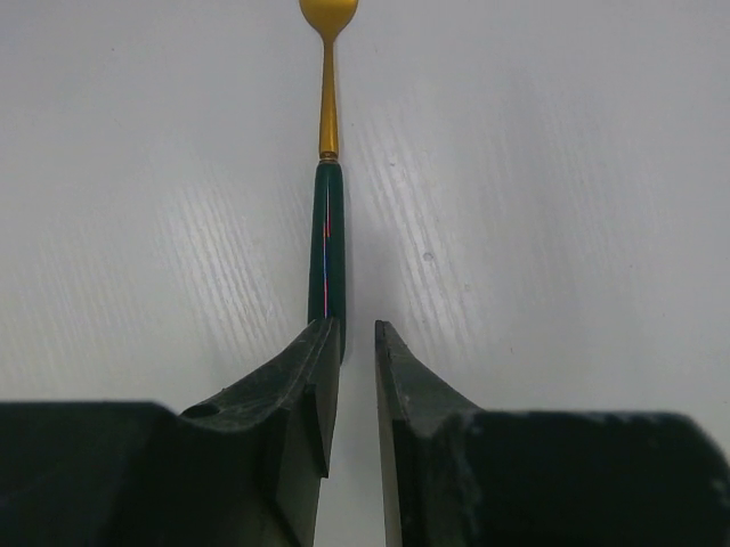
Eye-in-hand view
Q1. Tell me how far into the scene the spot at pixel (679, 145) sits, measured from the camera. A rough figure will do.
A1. 18 centimetres.

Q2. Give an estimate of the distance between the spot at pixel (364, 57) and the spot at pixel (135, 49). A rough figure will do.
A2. 9 centimetres.

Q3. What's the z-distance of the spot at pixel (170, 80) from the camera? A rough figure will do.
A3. 18 centimetres.

